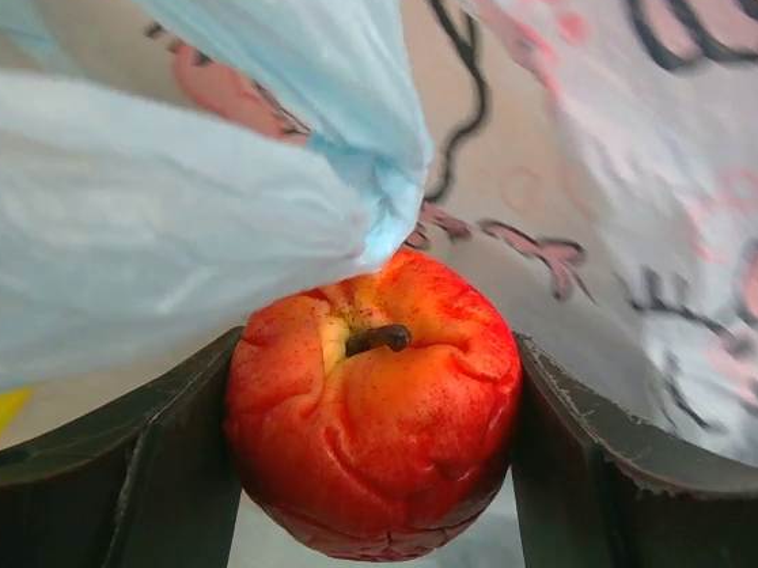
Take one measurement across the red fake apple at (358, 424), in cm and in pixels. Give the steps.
Physical size ≈ 5.5 cm
Endpoints: (240, 476), (518, 356)
Size in the image = sqrt((518 - 240)^2 + (476 - 356)^2) = 303 px
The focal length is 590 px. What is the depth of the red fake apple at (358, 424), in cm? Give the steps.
Depth = focal length * physical size / size in the image = 590 * 5.5 / 303 = 10.7 cm
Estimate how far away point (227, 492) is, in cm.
11.6
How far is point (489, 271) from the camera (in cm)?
23.4
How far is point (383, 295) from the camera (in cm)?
11.5
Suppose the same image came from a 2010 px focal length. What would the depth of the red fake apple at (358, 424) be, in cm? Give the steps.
Depth = focal length * physical size / size in the image = 2010 * 5.5 / 303 = 36.5 cm
